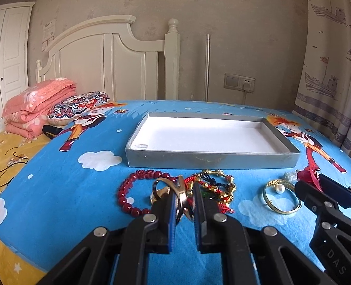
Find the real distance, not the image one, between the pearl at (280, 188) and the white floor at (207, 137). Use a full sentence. A straight line from the pearl at (280, 188) to the white floor at (207, 137) would be 181 millimetres long.
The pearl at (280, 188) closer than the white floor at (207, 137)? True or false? true
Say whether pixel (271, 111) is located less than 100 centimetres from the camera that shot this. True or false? true
